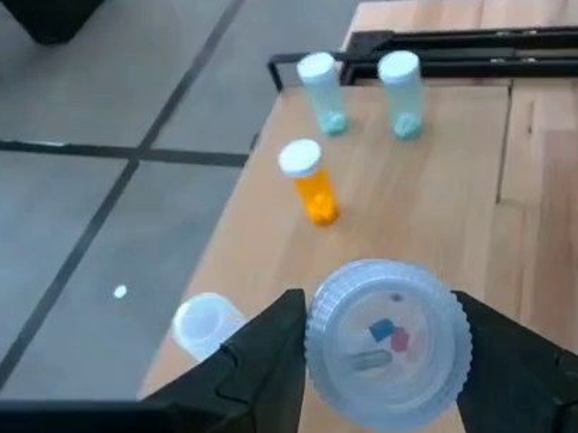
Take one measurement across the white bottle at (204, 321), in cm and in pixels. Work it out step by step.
Real size ≈ 3.3 cm
Opposite edges: (179, 345), (229, 299)
Size in the image = √((229 − 179)² + (345 − 299)²) = 68 px
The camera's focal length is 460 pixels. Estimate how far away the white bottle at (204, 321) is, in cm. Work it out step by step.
Depth = focal length × real size / size in the image = 460 × 3.3 / 68 = 22.3 cm
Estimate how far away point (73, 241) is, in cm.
185.1
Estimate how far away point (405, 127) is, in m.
0.34
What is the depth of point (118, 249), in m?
1.76
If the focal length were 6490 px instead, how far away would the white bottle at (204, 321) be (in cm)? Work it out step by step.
Depth = focal length × real size / size in the image = 6490 × 3.3 / 68 = 315.0 cm
